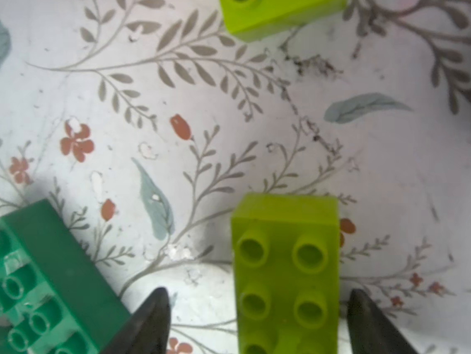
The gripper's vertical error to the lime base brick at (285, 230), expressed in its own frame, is 3.4 cm up.
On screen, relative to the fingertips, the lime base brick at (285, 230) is higher.
